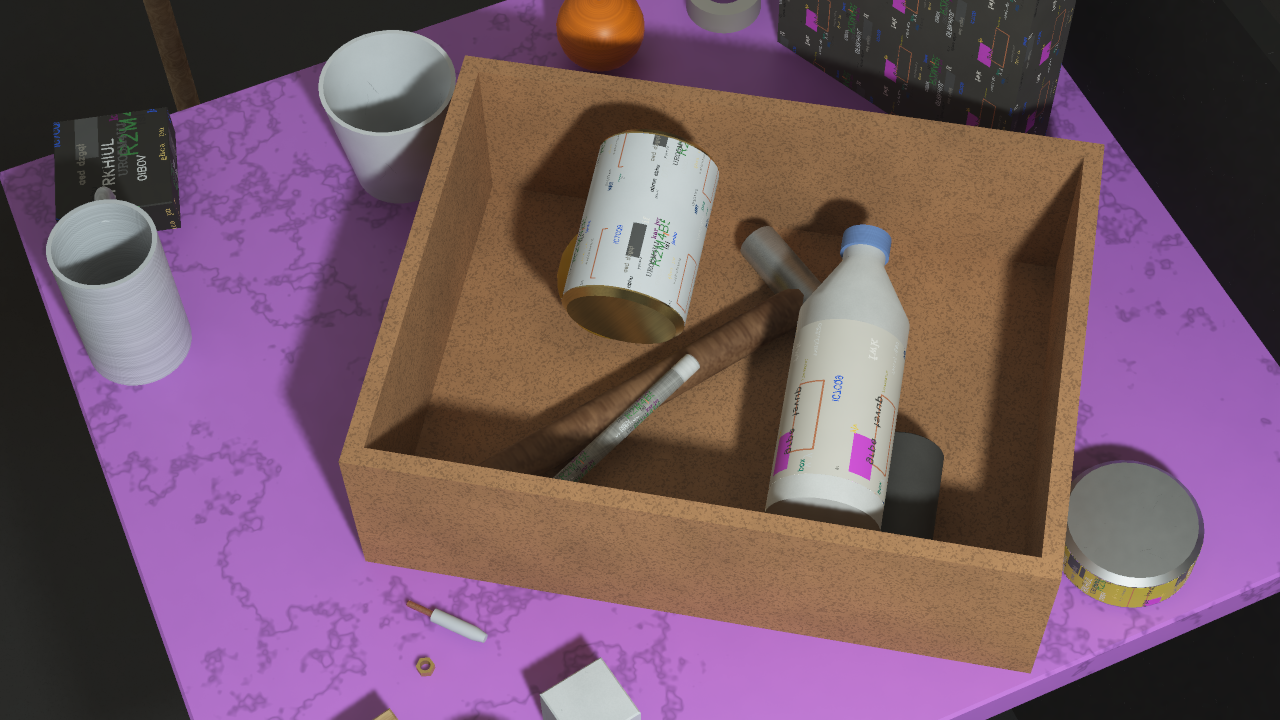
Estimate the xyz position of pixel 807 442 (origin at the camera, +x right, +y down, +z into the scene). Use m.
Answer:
(0.095, 0.047, 1.216)

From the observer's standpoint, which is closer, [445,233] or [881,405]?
[881,405]

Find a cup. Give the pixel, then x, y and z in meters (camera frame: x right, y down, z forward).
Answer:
[389,100], at (-0.169, -0.175, 1.443)

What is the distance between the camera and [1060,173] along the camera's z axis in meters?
1.314

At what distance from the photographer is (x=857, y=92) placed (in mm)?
1478

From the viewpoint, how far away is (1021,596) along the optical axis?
3.829ft

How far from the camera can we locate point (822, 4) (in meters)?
1.438

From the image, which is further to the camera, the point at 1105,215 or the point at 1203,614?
the point at 1105,215

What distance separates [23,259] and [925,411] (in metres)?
1.401

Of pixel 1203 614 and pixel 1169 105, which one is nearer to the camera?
pixel 1203 614

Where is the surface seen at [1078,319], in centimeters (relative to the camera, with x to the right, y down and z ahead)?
(25.2, -2.3, 123.3)

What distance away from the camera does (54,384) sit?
7.646 feet

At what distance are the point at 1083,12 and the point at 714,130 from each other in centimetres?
27.9

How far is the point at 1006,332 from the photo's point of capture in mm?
1368

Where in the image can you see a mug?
(129, 310)

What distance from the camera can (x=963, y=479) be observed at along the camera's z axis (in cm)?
131.1

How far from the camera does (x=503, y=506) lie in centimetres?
119.7

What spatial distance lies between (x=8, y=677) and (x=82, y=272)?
929 mm

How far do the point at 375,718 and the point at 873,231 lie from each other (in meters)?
0.416
